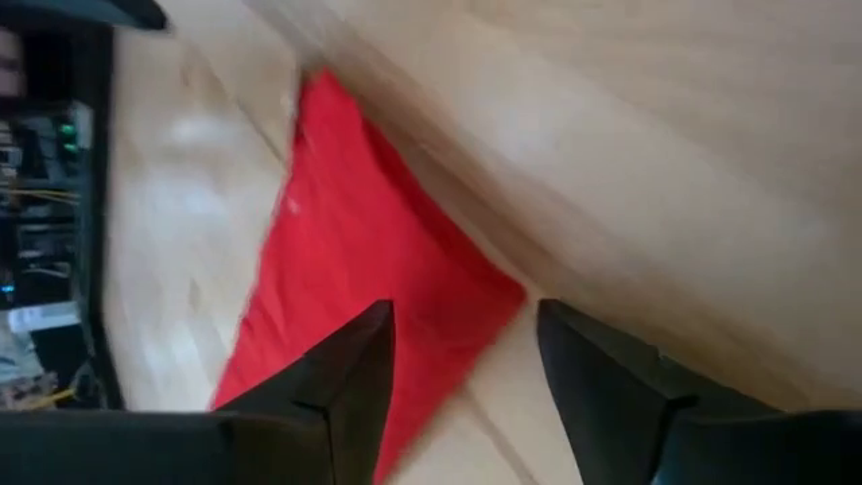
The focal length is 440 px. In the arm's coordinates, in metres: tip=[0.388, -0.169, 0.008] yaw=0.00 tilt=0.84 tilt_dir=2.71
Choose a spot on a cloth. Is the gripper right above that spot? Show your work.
Cloth: pixel (367, 244)
Going straight down, the gripper lands at: (494, 318)
Gap right in the image ≈ -0.053 m
Gap up in the image ≈ 0.019 m
Image right, in the arm's axes = (cos(yaw), sin(yaw)) = (cos(0.00), sin(0.00)) = (1.000, 0.000)
Image up, in the arm's axes = (-sin(yaw), cos(yaw)) = (0.000, 1.000)
Move = gap right × image right + gap up × image up = -0.053 × (1.000, 0.000) + 0.019 × (0.000, 1.000) = (-0.053, 0.019) m
New position = tip + move = (0.388, -0.169) + (-0.053, 0.019) = (0.335, -0.150) m
Length of the move = √((-0.053)² + 0.019²) = 0.056 m
Lined up (within 0.02 m)? 0.056 ≥ 0.02, so no
